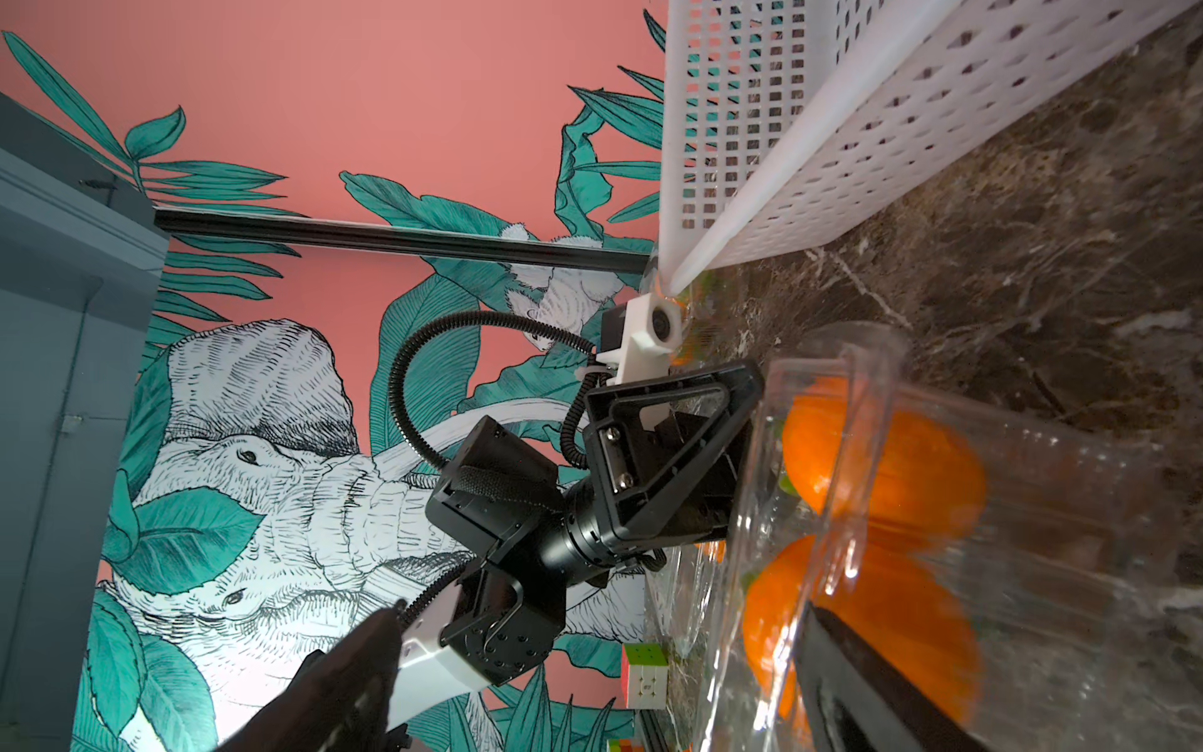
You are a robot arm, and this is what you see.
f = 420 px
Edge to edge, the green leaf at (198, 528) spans 0.18 m.
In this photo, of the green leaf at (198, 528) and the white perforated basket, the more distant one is the green leaf.
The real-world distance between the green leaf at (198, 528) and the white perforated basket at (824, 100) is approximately 1.03 m.
